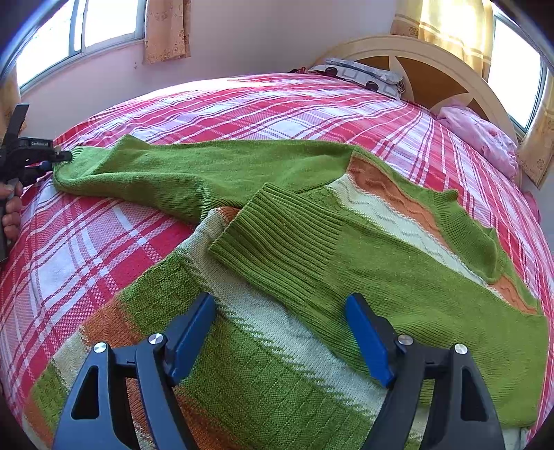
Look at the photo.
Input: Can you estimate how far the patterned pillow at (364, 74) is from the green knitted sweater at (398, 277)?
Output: Roughly 136.5 centimeters.
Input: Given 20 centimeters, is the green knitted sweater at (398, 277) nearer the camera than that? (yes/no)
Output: Yes
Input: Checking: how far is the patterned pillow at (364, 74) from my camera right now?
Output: Roughly 92.8 centimeters.
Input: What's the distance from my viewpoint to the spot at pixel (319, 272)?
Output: Roughly 11.9 centimeters from the viewpoint.
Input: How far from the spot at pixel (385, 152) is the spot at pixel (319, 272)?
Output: Roughly 25.3 centimeters.
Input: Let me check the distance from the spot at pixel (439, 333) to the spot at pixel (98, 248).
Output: Roughly 23.5 centimeters.
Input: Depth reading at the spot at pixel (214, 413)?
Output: 6.8 centimeters from the camera.
